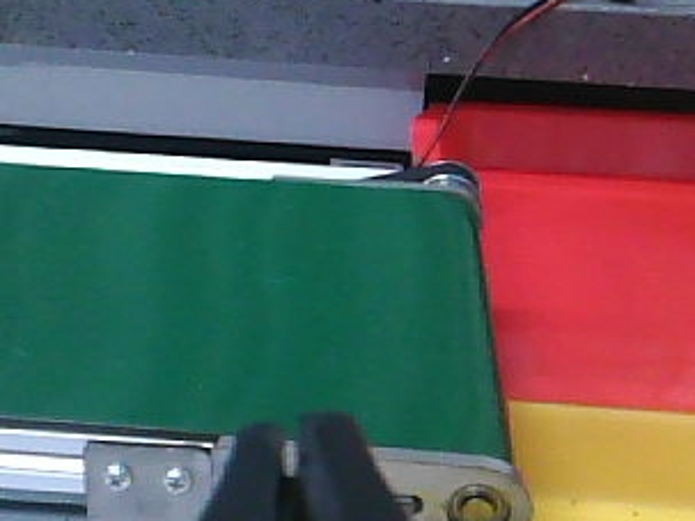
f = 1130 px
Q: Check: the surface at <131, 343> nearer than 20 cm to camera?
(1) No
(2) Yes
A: 1
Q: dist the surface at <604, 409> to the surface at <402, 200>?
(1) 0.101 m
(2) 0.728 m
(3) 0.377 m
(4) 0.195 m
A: 1
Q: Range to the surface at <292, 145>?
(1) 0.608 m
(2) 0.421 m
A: 1
